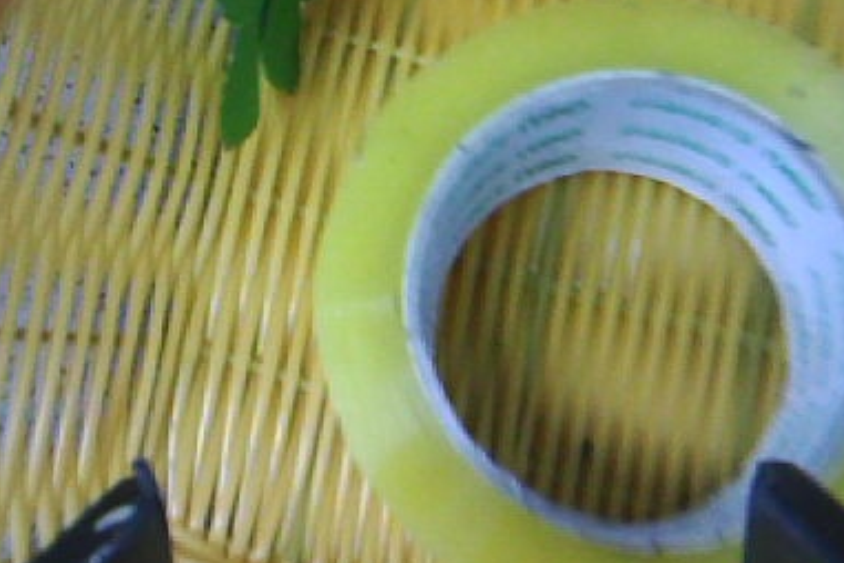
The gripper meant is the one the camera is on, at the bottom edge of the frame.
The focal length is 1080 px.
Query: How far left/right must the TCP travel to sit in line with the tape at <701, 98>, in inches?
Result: Looks like 1.8 inches to the right.
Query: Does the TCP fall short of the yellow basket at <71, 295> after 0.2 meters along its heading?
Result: no
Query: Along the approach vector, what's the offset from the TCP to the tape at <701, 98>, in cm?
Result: The tape at <701, 98>: 9.0 centimeters.
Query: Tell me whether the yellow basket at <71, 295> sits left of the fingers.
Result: yes
